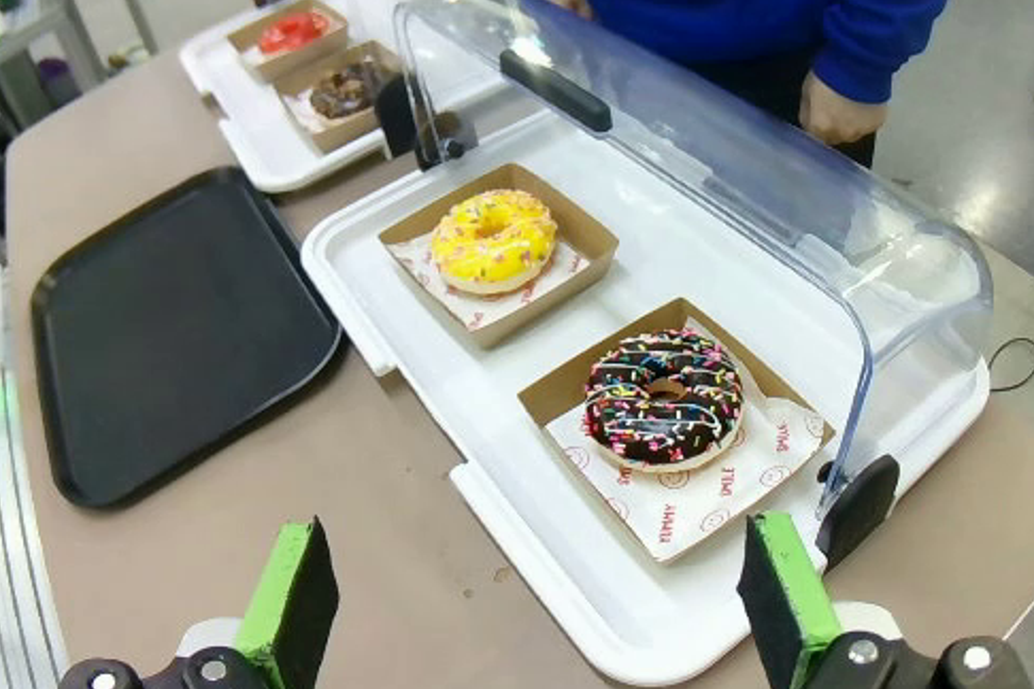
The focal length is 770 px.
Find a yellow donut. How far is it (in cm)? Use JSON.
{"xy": [492, 243], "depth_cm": 55.2}
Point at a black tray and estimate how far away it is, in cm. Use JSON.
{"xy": [181, 324], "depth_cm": 58.2}
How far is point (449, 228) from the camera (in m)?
0.570
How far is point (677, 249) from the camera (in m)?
0.577
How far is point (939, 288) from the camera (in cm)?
31.8
